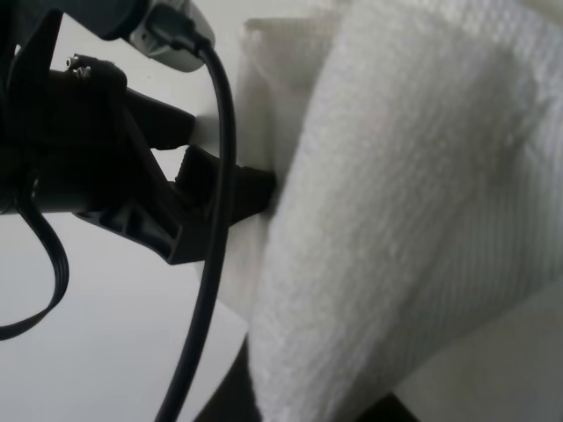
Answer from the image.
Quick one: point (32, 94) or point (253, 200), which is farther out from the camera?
point (253, 200)
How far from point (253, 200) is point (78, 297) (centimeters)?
21.1
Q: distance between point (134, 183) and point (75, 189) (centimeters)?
2.2
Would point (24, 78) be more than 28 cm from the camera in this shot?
no
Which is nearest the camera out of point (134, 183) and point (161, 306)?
point (134, 183)
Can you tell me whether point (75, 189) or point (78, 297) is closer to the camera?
point (75, 189)
